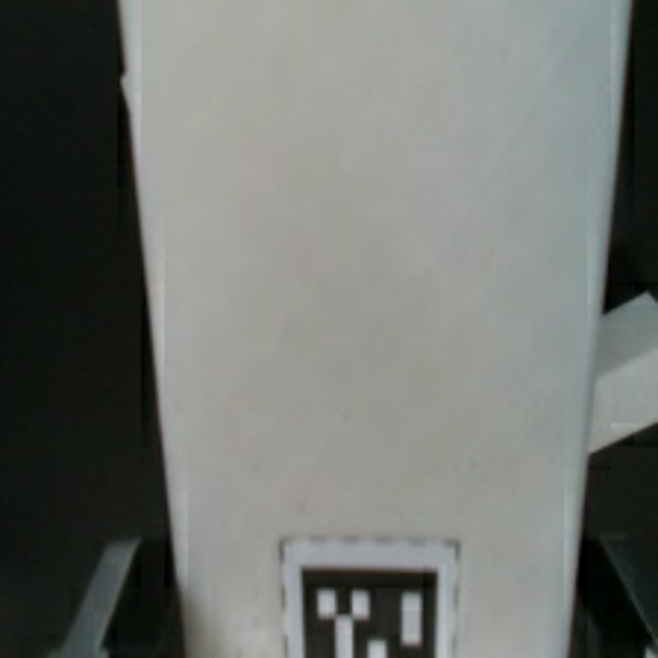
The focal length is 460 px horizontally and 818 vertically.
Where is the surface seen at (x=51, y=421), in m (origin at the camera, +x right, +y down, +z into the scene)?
(-0.161, 0.031, 0.265)

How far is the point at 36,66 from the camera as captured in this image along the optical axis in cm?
22.5

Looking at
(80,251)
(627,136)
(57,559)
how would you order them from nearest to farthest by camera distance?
1. (627,136)
2. (80,251)
3. (57,559)

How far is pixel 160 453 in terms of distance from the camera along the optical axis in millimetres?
263

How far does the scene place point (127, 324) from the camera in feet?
0.815

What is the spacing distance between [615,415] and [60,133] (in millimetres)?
271

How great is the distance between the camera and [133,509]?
271mm

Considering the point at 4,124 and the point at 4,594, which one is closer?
the point at 4,124

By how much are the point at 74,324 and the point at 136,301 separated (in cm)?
3.7

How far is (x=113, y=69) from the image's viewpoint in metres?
0.222

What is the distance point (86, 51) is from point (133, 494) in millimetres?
137

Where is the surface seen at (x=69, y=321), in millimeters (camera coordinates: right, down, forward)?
(-143, -1, 251)

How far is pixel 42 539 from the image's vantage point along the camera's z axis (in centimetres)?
28.2

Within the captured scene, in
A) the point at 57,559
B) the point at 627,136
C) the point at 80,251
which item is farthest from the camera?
the point at 57,559

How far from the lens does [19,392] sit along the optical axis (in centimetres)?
26.3

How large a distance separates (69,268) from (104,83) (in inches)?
2.38

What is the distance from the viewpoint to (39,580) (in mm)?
288

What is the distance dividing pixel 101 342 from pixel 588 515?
266mm

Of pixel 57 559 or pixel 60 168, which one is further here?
pixel 57 559

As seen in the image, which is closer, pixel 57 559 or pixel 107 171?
pixel 107 171

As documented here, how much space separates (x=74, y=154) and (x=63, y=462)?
0.341ft

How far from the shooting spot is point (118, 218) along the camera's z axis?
0.778 feet

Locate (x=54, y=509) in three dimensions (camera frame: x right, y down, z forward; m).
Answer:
(-0.166, 0.062, 0.277)
